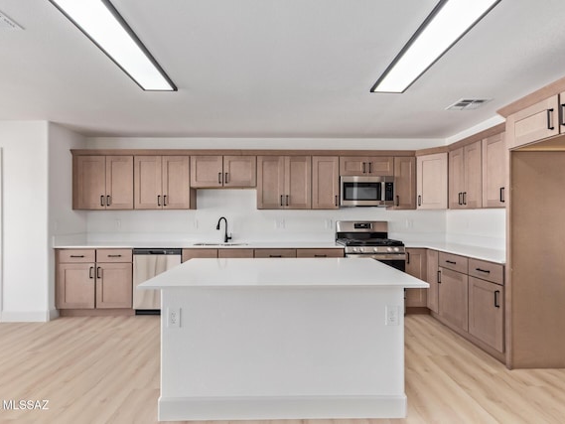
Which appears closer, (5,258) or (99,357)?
(99,357)

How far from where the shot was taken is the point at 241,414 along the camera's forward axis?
2.35 meters

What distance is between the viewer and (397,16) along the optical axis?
6.92ft

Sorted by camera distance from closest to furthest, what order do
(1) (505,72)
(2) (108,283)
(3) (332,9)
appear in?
1. (3) (332,9)
2. (1) (505,72)
3. (2) (108,283)

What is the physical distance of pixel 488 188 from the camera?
3862 millimetres

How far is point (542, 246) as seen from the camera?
3.08m

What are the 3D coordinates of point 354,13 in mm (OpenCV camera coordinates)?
(407, -1115, 2082)

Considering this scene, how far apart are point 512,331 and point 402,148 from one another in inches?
120

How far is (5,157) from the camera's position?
4475mm

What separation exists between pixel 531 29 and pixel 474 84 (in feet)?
3.21

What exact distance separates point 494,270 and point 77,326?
14.6ft

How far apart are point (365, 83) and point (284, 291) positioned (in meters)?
1.91

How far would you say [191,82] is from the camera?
3.14 metres

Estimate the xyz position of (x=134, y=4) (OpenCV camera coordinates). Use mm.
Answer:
(-789, -1106, 1971)

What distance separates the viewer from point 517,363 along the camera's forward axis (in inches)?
121

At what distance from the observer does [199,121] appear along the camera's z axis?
4.44 metres

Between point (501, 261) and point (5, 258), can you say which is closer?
point (501, 261)

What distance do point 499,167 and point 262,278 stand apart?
274 centimetres

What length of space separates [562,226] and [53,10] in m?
3.95

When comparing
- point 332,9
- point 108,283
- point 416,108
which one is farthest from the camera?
point 108,283

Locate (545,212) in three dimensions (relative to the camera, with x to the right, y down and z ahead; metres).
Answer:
(2.19, 0.00, 3.09)

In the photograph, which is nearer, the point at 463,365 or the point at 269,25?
the point at 269,25

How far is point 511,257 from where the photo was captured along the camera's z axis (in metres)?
3.07
